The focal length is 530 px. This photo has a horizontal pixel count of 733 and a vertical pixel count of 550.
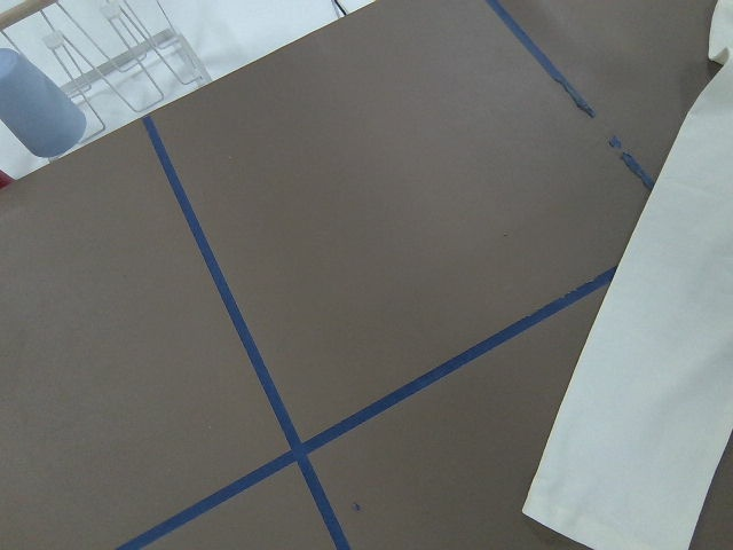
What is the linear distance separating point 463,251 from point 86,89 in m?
0.575

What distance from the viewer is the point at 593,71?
55.2cm

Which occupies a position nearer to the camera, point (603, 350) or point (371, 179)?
point (603, 350)

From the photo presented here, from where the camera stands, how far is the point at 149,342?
499mm

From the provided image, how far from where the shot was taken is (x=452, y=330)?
0.475m

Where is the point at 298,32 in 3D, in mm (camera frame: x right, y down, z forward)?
(-95, -339, 736)

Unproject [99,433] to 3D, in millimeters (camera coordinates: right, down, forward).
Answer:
(-239, 139, 474)

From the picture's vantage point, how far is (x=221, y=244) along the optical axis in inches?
20.72

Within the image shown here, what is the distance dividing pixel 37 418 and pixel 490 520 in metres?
0.409

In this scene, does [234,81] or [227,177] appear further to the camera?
[234,81]

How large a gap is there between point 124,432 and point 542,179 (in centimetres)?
45.3

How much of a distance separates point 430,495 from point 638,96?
0.436 meters

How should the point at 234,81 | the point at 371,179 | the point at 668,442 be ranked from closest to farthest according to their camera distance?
the point at 668,442, the point at 371,179, the point at 234,81

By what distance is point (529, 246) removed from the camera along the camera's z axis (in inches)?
19.47

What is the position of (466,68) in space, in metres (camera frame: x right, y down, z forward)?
(0.106, -0.224, 0.569)

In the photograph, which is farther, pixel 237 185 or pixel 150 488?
pixel 237 185

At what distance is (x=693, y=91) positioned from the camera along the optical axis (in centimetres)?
53.4

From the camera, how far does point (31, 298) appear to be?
0.526 meters

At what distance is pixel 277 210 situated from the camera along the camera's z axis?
53.3 cm

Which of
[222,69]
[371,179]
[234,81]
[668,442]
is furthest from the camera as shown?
[222,69]

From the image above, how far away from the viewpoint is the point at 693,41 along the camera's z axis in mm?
554

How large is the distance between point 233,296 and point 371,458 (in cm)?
19.7

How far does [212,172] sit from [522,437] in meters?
0.394
